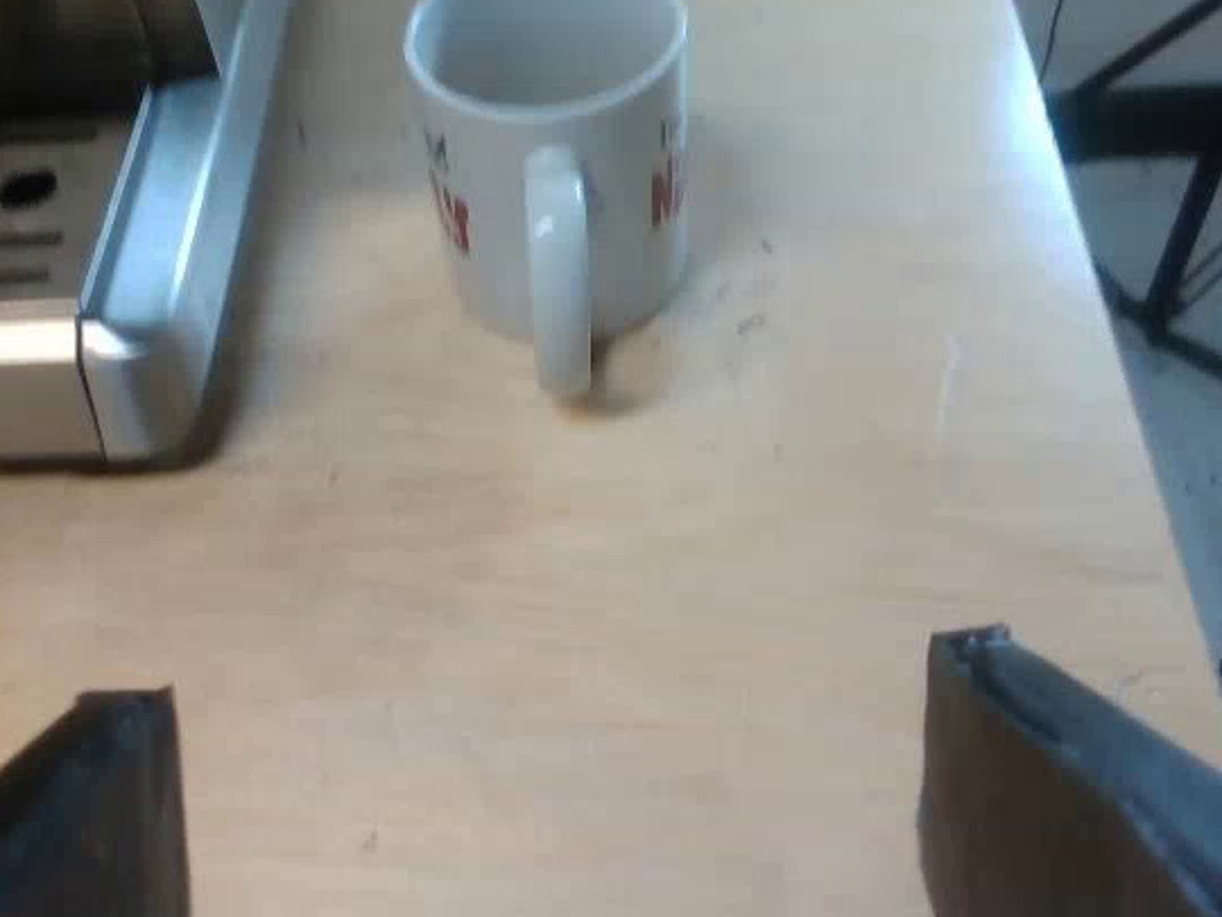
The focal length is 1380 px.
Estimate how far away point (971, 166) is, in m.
0.48
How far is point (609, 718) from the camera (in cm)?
36.2
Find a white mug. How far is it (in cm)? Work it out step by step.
Location: (546, 50)
Edge pixels: (431, 170), (684, 170)
Apparent span = 684 - 431 = 253 px
Real span ≈ 7.6 cm
Distance = focal length × real span / apparent span = 1380 × 7.6 / 253 = 41.5 cm
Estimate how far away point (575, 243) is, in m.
0.37
